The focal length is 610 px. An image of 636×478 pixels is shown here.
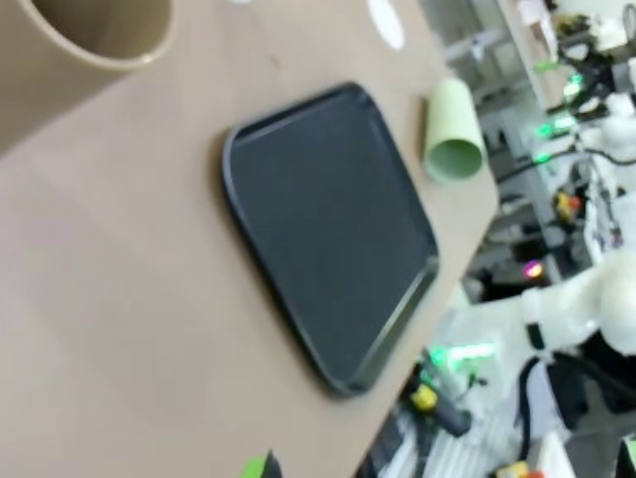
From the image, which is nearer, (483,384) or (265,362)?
(265,362)

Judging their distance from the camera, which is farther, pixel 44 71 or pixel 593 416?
pixel 593 416

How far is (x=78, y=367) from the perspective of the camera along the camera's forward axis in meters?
0.336

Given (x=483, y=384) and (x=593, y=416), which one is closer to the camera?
(x=483, y=384)

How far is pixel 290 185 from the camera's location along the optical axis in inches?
22.33

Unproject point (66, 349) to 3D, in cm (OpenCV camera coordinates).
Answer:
(-14.6, 6.2, 33.3)

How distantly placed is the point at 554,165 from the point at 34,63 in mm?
2444

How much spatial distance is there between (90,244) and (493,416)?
1020 millimetres

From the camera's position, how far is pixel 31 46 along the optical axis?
0.632ft

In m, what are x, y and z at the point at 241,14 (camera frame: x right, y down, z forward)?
(-0.080, -0.222, 0.585)

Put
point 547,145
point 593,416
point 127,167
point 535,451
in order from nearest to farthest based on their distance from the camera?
1. point 127,167
2. point 535,451
3. point 547,145
4. point 593,416

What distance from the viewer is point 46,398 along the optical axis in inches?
12.25

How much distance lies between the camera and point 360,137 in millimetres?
717

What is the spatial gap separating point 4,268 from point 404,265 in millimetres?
487

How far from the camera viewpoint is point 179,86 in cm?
48.1

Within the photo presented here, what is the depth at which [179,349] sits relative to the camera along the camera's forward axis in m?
0.406

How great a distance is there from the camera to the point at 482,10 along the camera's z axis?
4178 mm

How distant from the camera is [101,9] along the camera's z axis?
0.862 ft

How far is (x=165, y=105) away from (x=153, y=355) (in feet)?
0.633

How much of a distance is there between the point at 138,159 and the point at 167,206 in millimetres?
40

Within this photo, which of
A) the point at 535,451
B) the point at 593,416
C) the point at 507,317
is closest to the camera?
the point at 507,317

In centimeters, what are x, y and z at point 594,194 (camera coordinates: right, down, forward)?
(130.5, -21.9, 271.6)

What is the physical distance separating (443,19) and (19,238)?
14.286ft
